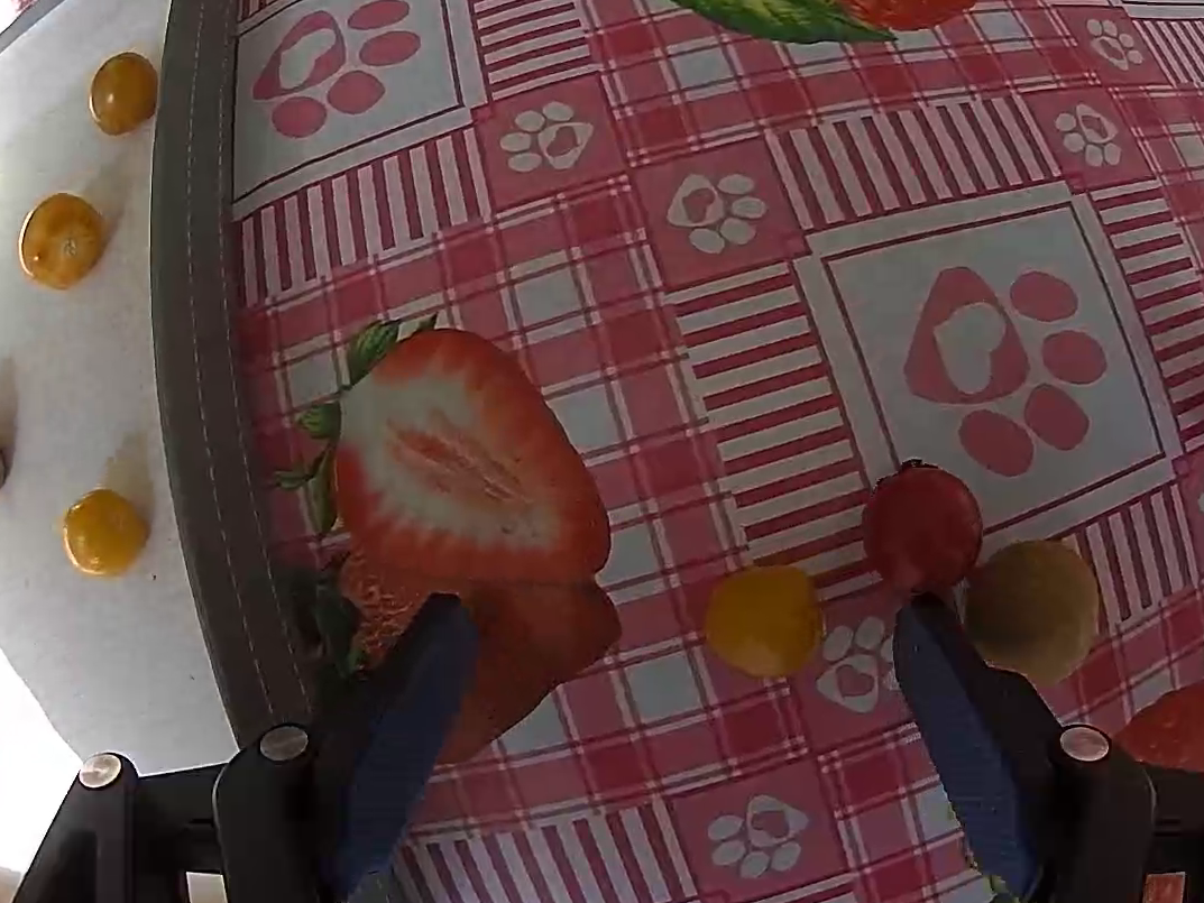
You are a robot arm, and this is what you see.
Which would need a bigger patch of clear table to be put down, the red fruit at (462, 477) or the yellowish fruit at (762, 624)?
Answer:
the red fruit
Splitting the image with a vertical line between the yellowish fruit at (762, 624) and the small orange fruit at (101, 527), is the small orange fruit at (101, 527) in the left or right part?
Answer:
left
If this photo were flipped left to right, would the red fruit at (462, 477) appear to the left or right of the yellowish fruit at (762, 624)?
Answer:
right
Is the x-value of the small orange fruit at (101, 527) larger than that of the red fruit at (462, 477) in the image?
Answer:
no
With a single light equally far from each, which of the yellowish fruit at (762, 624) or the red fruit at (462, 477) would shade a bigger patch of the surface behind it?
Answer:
the red fruit
